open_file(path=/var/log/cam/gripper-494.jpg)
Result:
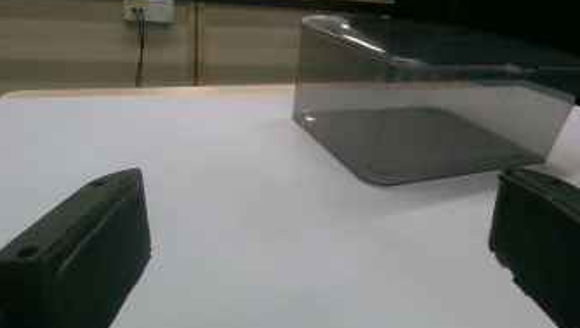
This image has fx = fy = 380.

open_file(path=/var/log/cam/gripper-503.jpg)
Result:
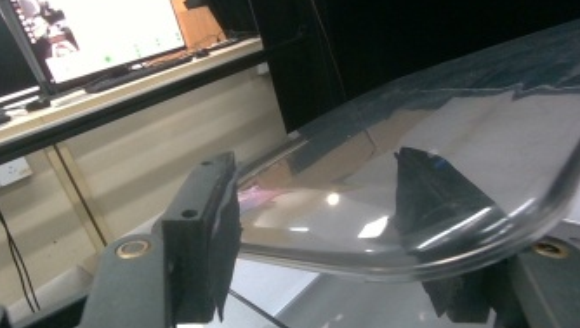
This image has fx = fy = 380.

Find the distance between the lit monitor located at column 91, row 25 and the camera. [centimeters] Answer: Around 145.5 centimeters
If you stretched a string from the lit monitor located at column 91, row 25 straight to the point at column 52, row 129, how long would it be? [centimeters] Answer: Around 81.2 centimeters
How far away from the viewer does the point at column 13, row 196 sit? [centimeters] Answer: Around 108.2 centimeters
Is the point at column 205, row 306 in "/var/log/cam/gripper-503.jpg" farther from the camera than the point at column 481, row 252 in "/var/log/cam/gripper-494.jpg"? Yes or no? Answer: No
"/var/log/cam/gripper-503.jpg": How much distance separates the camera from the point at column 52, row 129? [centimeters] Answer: Around 83.9 centimeters
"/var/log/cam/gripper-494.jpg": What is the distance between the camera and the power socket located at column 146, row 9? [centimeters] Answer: Around 130.2 centimeters
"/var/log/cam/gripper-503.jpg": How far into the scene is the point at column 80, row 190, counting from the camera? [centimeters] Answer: Around 123.9 centimeters
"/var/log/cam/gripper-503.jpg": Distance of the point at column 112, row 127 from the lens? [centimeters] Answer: Around 128.8 centimeters
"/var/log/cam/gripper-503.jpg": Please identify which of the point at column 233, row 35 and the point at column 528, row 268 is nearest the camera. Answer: The point at column 528, row 268
